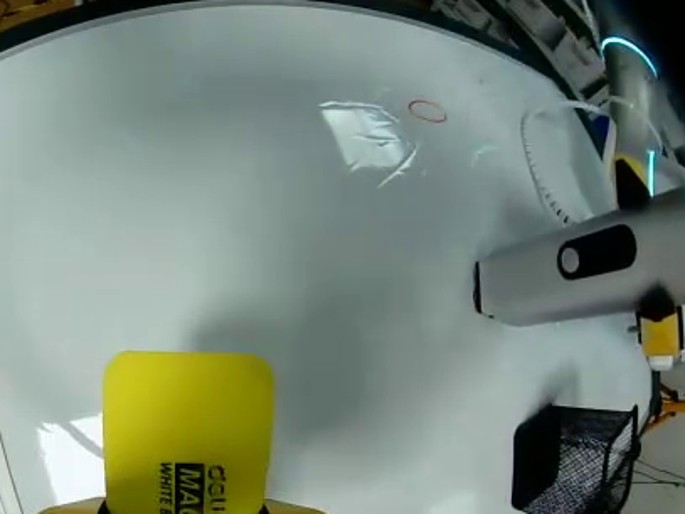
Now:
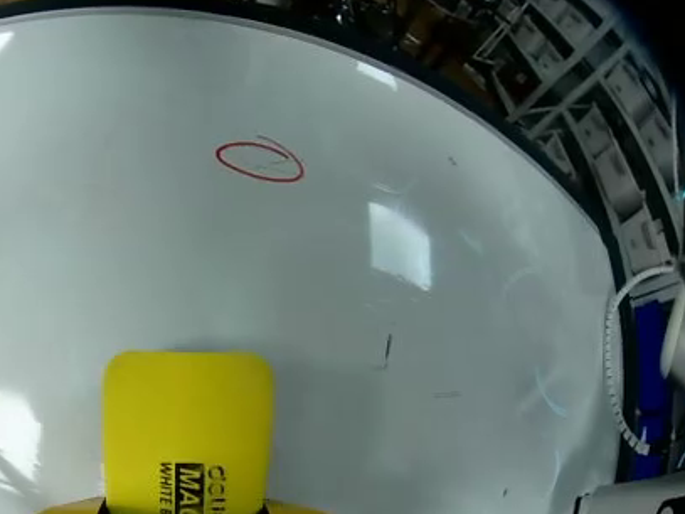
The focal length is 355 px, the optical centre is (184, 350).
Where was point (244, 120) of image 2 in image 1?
[404, 86]
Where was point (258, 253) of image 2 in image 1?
[460, 164]
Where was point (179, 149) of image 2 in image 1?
[394, 110]
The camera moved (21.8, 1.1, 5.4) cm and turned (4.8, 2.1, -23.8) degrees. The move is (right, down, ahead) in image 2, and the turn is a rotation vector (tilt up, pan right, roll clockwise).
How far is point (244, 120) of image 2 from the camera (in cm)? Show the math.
In image 1: (404, 86)
Lens distortion: too large to triangulate
Depth: about 16.3 cm
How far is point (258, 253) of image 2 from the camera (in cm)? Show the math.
In image 1: (460, 164)
Lens distortion: too large to triangulate
Depth: about 15.1 cm
